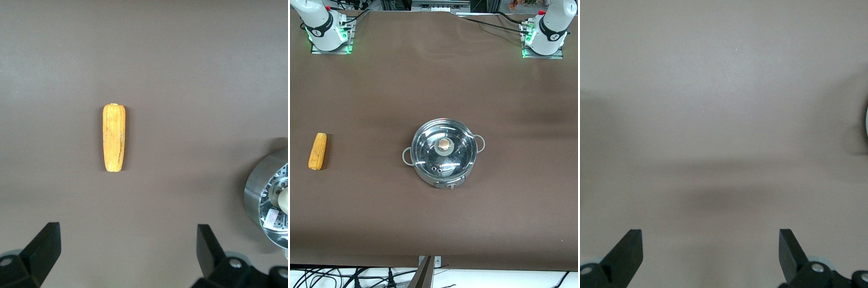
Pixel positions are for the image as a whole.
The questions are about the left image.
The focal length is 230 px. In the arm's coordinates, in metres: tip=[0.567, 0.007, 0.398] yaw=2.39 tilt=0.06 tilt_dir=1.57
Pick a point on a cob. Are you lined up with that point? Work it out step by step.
Cob: pixel (113, 137)
Spot straight below the gripper: (133, 143)
Error right in the image ≈ -0.045 m
Error up in the image ≈ 0.023 m
Image right, in the arm's axes = (cos(yaw), sin(yaw)) = (cos(2.39), sin(2.39)) = (-0.731, 0.683)
Image up, in the arm's axes = (-sin(yaw), cos(yaw)) = (-0.683, -0.731)
Move = error right · image right + error up · image up = -0.045 · (-0.731, 0.683) + 0.023 · (-0.683, -0.731) = (0.017, -0.048) m
New position = tip + move = (0.567, 0.007) + (0.017, -0.048) = (0.584, -0.041) m
Distance to move = √(0.017² + (-0.048)²) = 0.051 m
Lined up (within 0.02 m)? 0.051 ≥ 0.02, so no
